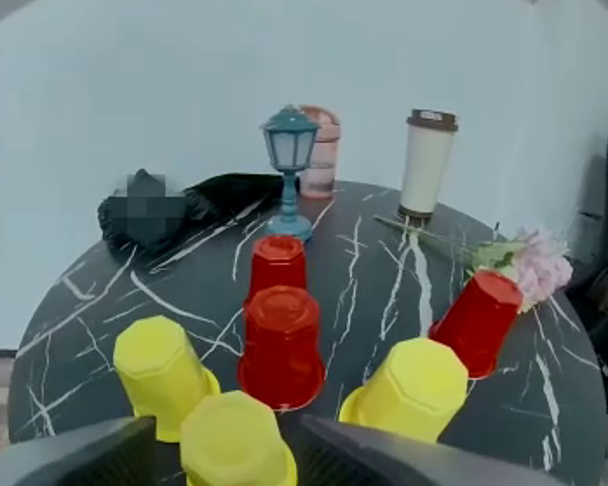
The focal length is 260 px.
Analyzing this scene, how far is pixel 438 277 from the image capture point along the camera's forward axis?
35.2cm

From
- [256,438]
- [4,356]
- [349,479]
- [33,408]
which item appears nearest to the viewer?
[349,479]

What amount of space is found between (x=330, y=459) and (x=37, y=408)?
0.264m

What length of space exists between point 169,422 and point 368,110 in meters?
0.770

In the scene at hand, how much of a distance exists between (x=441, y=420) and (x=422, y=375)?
0.027 metres

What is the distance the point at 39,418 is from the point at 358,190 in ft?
2.263

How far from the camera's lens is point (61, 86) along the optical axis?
1.468ft

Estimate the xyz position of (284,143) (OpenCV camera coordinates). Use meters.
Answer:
(-0.021, -0.130, 0.346)

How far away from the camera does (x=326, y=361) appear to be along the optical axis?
8.87 inches

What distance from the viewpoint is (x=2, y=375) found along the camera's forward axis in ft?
2.210

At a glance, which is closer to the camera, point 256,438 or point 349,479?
point 349,479

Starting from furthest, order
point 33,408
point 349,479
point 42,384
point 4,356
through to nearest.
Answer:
point 4,356, point 42,384, point 33,408, point 349,479

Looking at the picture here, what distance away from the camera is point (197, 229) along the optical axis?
447 millimetres

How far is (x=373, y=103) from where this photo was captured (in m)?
0.685

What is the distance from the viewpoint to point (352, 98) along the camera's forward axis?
2.190ft

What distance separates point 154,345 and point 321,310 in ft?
0.611

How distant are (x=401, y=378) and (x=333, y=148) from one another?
492 mm

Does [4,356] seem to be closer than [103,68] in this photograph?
No

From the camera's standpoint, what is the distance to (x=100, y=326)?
0.750 feet

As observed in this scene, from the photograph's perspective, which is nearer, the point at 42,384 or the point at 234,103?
the point at 42,384

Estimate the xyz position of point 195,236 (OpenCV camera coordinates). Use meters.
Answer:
(-0.182, -0.016, 0.426)

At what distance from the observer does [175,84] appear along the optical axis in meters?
0.544

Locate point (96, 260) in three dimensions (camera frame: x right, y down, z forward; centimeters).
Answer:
(-34.2, 1.7, 35.0)
